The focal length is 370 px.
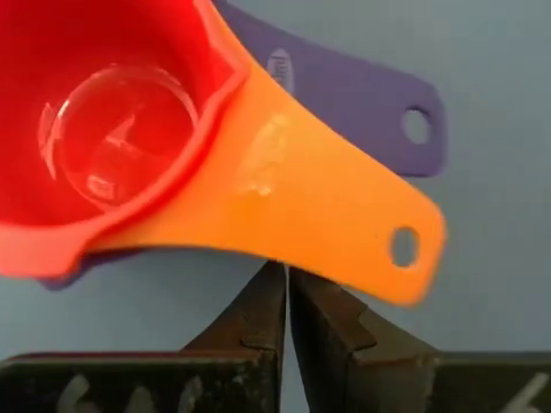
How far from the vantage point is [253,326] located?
0.065 metres

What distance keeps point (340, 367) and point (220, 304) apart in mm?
78

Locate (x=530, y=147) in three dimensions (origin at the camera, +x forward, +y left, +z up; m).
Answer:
(0.148, -0.098, 0.023)

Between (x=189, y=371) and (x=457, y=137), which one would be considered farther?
(x=457, y=137)

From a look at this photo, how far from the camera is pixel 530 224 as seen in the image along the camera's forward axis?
0.144 m

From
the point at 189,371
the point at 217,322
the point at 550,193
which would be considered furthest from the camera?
the point at 550,193

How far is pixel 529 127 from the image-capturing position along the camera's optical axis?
0.149 meters

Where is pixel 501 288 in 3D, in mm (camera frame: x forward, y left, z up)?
(140, -82, -30)

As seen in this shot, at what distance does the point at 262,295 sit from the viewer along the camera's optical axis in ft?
0.261

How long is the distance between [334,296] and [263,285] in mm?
16

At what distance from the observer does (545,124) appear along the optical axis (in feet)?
0.492

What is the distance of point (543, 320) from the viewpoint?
14.0 cm

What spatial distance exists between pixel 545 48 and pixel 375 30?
0.224ft

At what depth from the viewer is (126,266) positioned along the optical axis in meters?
0.132

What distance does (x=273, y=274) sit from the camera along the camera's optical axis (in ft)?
0.301

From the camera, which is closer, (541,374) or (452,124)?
(541,374)

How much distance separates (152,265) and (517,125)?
0.149 m

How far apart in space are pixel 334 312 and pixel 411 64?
0.116 meters

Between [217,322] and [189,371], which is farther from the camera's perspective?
[217,322]

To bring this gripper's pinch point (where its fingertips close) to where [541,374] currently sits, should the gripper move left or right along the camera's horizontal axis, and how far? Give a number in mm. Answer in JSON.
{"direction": "right", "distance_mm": 22}

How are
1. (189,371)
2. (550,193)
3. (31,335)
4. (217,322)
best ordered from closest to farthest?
(189,371) → (217,322) → (31,335) → (550,193)

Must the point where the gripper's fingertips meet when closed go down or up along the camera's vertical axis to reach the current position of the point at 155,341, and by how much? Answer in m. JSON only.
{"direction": "down", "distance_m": 0.028}

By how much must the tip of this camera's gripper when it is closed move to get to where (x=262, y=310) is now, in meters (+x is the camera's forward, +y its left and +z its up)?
(-0.038, 0.006, 0.000)

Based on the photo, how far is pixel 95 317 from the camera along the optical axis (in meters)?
0.129

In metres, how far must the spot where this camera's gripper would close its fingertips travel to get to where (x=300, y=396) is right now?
0.051

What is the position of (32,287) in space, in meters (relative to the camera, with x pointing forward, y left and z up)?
(0.128, 0.088, -0.029)

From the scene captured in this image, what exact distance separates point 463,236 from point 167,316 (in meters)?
0.112
